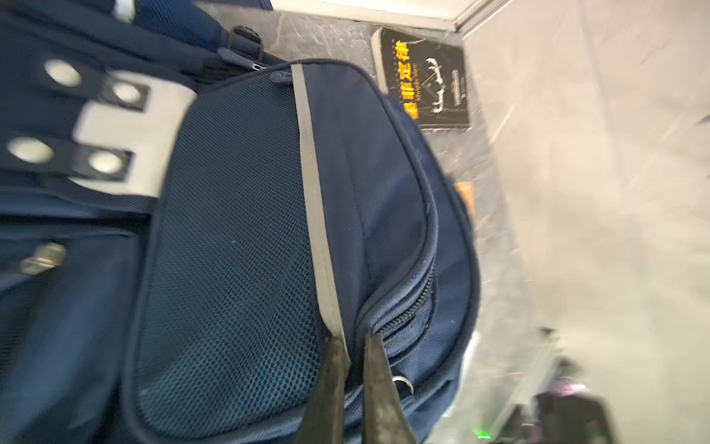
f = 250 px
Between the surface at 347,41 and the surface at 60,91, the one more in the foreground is the surface at 60,91.
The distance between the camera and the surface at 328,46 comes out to 0.356 meters.
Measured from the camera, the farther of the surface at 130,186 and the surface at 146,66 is the surface at 146,66.
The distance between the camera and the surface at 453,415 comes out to 0.405 meters.
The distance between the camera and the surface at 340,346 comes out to 0.089 meters.
